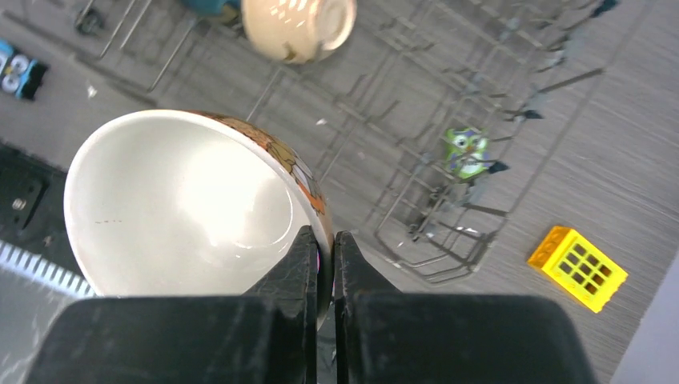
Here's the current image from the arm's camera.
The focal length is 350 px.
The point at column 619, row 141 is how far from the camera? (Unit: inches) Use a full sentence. Seen from the camera, the point at column 619, row 141 lies at a depth of 18.0 in.
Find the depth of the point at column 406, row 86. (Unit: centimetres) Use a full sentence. Seen from the camera, the point at column 406, row 86 lies at a depth of 43.7 cm.
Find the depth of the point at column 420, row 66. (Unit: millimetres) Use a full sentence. The point at column 420, row 66 sits 436 mm from the camera.
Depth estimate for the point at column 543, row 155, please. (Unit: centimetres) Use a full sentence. The point at column 543, row 155 lies at roughly 45.2 cm from the camera.
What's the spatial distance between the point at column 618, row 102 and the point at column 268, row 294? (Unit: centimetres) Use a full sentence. The vector from the point at column 618, row 102 to the point at column 268, row 294 has a length of 56.0 cm.
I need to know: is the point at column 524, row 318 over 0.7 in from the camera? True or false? True.
